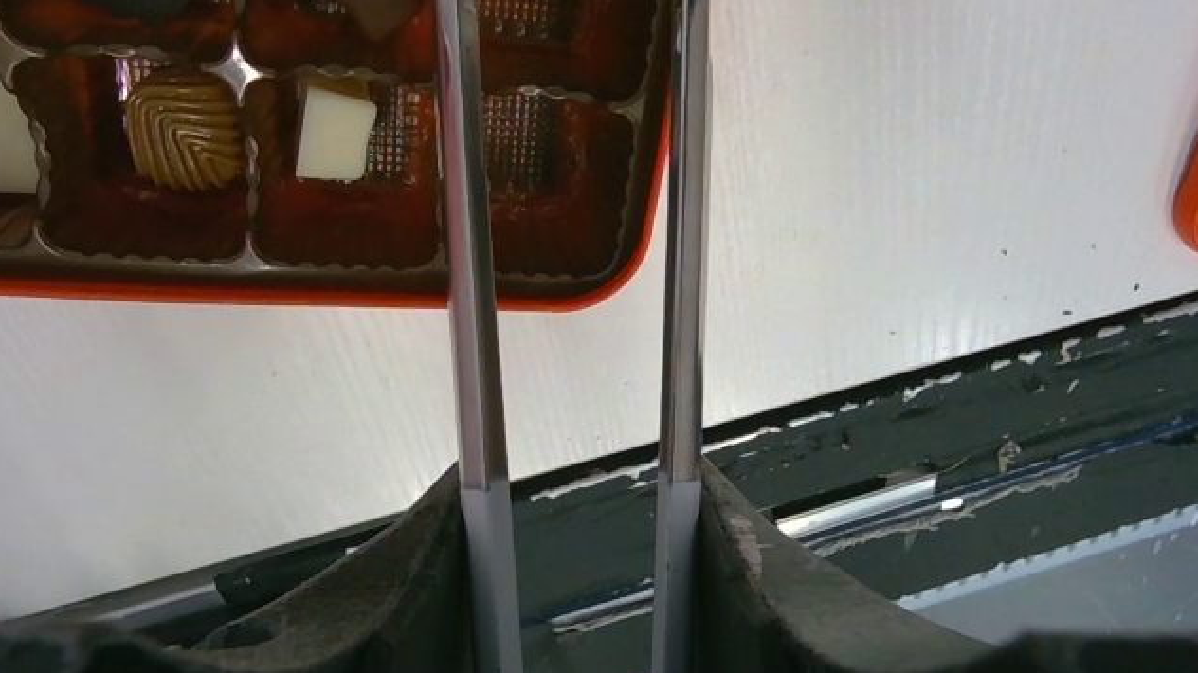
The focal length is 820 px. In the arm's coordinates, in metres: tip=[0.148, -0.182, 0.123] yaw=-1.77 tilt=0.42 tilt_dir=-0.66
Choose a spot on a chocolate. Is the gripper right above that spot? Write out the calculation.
Chocolate: pixel (182, 129)
Going straight down, the gripper lands at: (511, 244)
Gap right in the image ≈ -0.079 m
Gap up in the image ≈ 0.044 m
Image right, in the arm's axes = (cos(yaw), sin(yaw)) = (cos(-1.77), sin(-1.77)) = (-0.198, -0.980)
Image up, in the arm's axes = (-sin(yaw), cos(yaw)) = (0.980, -0.198)
Move = gap right × image right + gap up × image up = -0.079 × (-0.198, -0.980) + 0.044 × (0.980, -0.198) = (0.059, 0.069) m
Goal = tip + move = (0.148, -0.182) + (0.059, 0.069) = (0.207, -0.113) m
Distance to move = √(0.059² + 0.069²) = 0.091 m
Lined up (within 0.02 m)? 0.091 ≥ 0.02, so no
